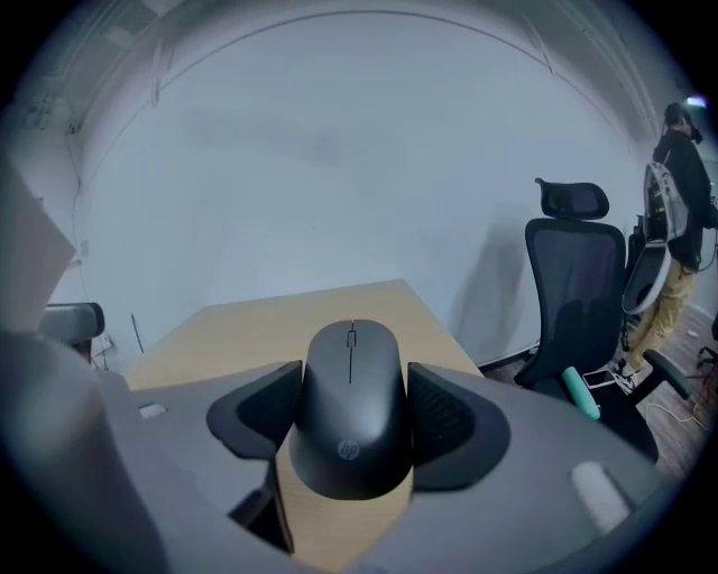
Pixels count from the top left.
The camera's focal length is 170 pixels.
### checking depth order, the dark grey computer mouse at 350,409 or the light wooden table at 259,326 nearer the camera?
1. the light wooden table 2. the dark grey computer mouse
2.

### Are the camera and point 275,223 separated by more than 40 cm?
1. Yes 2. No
1.

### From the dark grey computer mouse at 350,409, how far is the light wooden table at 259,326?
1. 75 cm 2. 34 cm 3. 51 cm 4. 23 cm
3.

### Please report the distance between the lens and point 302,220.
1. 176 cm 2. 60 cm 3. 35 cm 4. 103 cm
2.

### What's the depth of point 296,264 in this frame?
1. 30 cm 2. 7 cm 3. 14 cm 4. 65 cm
4.

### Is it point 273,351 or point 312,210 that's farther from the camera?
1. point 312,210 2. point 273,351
1.

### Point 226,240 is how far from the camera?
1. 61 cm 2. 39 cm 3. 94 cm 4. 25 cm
1.

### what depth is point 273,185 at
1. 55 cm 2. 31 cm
1.

